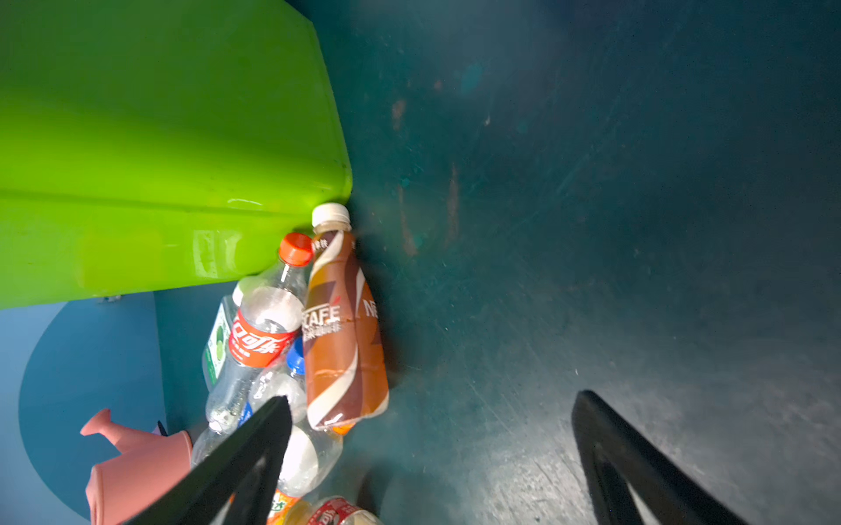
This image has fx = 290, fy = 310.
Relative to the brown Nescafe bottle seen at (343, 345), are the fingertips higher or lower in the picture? Lower.
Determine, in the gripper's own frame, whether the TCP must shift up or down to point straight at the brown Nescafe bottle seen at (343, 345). Down.
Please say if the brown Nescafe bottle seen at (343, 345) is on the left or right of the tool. Left.
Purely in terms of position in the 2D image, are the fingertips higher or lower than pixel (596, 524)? Higher.
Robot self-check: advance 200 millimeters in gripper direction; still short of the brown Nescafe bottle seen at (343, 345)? No.
